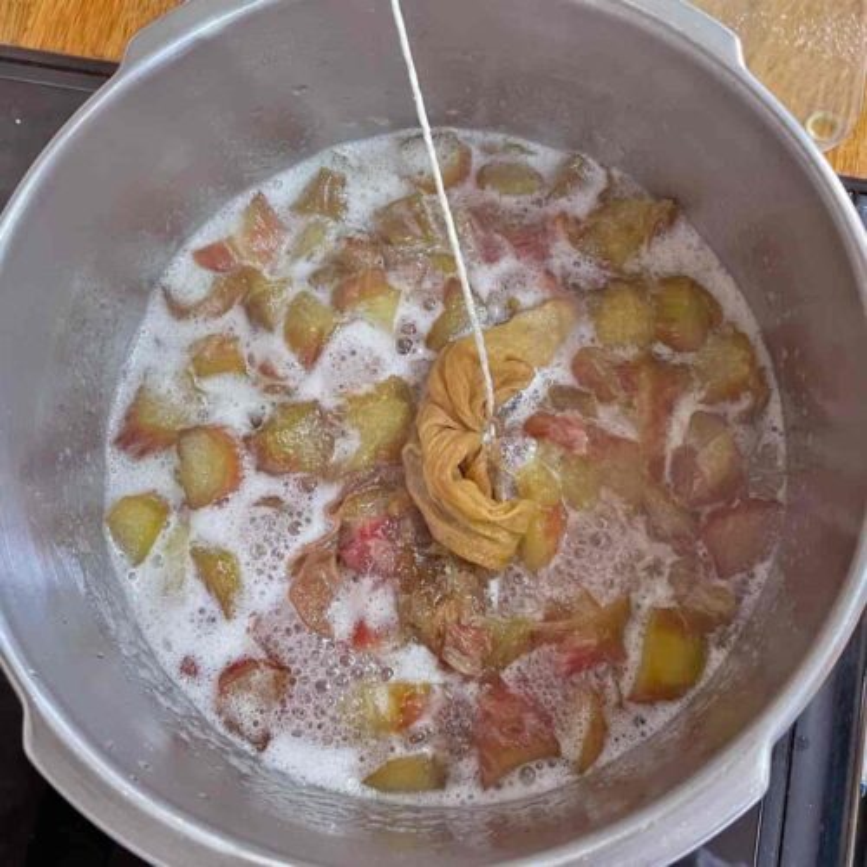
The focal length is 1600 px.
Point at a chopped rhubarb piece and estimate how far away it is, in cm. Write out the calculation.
Location: (510, 734)
Endpoints: (500, 680), (510, 770)
Span in the image = sqrt((510 - 500)^2 + (770 - 680)^2) = 91 px
Real span ≈ 3.0 cm
Depth = focal length * real span / span in the image = 1600 * 3.0 / 91 = 52.7 cm
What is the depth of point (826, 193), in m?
0.481
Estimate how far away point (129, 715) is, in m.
0.511
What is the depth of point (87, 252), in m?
0.542
